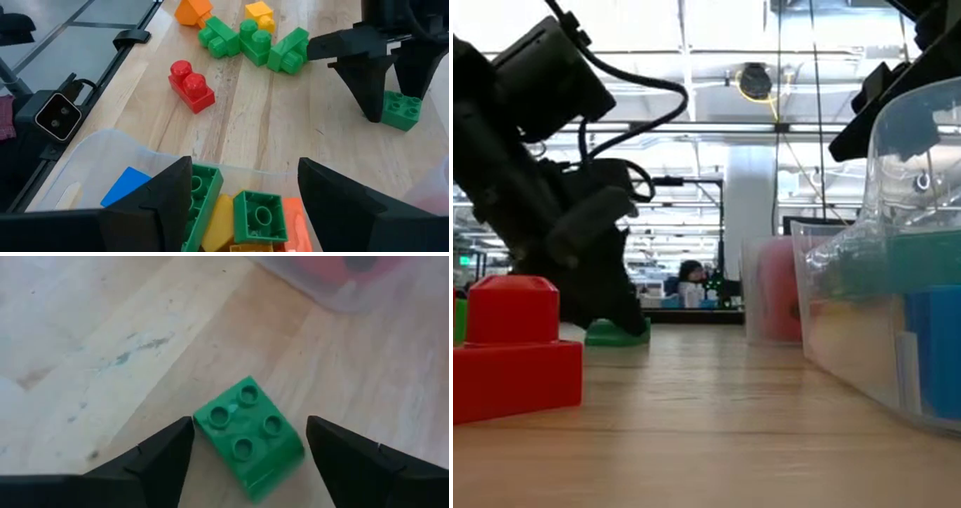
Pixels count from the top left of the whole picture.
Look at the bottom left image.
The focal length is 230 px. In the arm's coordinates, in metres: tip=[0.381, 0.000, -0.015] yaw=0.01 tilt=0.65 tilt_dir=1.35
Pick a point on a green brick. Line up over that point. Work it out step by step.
Green brick: pixel (249, 435)
Going straight down, the gripper lands at: (247, 423)
Error right in the image ≈ -0.004 m
Error up in the image ≈ -0.007 m
Image right, in the arm's axes = (cos(yaw), sin(yaw)) = (cos(0.01), sin(0.01)) = (1.000, 0.010)
Image up, in the arm's axes = (-sin(yaw), cos(yaw)) = (-0.010, 1.000)
Move = error right × image right + error up × image up = -0.004 × (1.000, 0.010) + (-0.007) × (-0.010, 1.000) = (-0.004, -0.007) m
New position = tip + move = (0.381, 0.000) + (-0.004, -0.007) = (0.377, -0.007) m
Length of the move = √((-0.004)² + (-0.007)²) = 0.008 m
Lined up before moving (within 0.02 m)? 0.008 < 0.02, so yes
